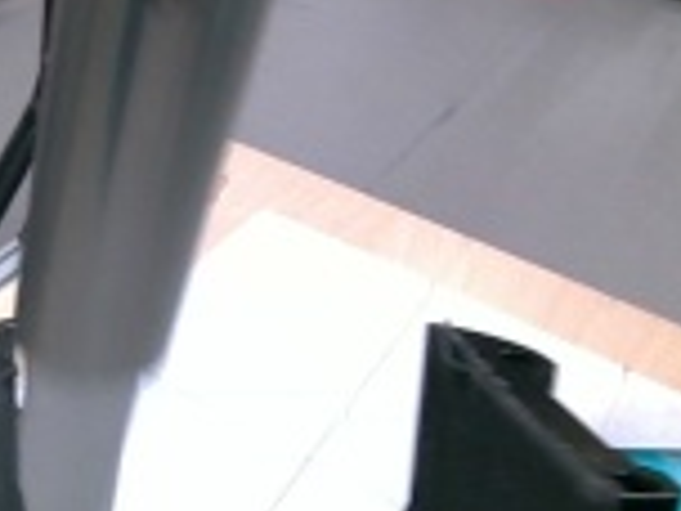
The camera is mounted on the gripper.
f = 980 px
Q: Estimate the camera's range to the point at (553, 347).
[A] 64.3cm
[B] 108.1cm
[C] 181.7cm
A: A
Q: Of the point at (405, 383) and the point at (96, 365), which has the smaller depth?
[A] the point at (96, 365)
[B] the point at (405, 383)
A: A
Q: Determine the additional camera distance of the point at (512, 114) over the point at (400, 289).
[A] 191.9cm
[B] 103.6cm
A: A
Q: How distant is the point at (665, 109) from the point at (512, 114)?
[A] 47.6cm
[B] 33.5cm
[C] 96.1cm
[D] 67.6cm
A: A
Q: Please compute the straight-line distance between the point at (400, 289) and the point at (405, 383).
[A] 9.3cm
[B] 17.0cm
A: A
